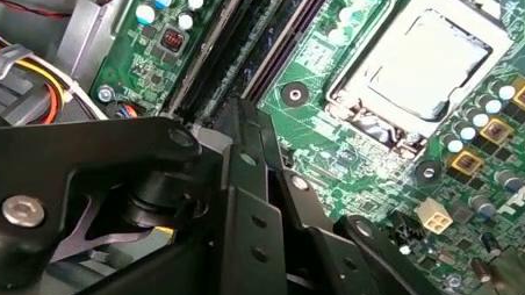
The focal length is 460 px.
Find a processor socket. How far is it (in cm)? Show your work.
Position in the image: (434, 45)
Edges: (375, 28), (463, 101)
Apparent size = sqrt((463 - 375)**2 + (101 - 28)**2) = 114 px
Physical size ~ 4.9 cm
Depth = focal length * physical size / apparent size = 460 * 4.9 / 114 = 19.8 cm
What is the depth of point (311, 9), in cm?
18.2
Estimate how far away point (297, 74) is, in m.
0.200
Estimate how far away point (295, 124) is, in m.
0.211
